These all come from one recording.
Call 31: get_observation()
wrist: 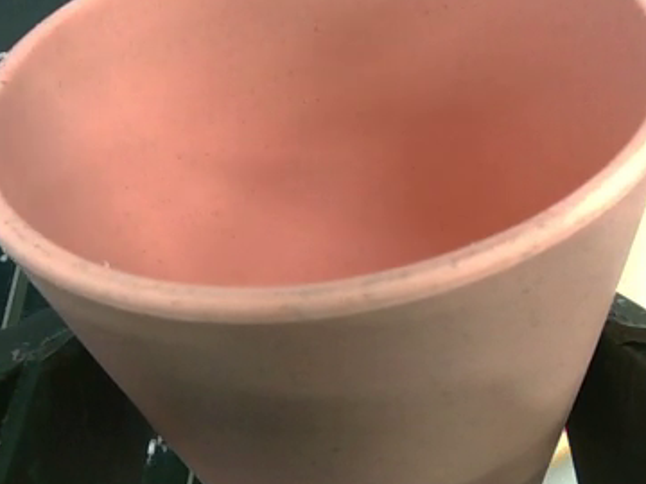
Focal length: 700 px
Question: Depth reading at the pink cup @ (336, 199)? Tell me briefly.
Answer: Close to 14.7 centimetres.

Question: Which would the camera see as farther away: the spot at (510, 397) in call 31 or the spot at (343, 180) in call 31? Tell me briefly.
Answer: It would be the spot at (343, 180) in call 31.

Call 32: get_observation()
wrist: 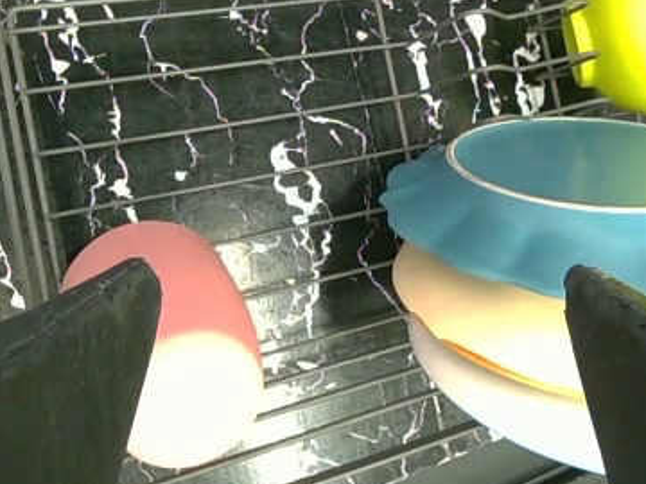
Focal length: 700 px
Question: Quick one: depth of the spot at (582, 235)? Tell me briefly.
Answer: About 26.4 centimetres.

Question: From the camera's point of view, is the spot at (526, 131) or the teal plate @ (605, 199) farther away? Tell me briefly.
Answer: Farther: the spot at (526, 131)

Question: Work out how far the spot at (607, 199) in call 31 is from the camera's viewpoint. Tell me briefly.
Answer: 6.0 centimetres or so.

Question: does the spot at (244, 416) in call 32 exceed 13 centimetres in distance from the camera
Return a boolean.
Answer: true

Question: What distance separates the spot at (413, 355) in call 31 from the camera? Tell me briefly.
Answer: Looks like 6.3 centimetres.

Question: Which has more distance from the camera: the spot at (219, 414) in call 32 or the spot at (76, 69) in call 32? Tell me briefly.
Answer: That's the spot at (76, 69) in call 32.

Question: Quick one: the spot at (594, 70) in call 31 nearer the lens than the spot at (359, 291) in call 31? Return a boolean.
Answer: false

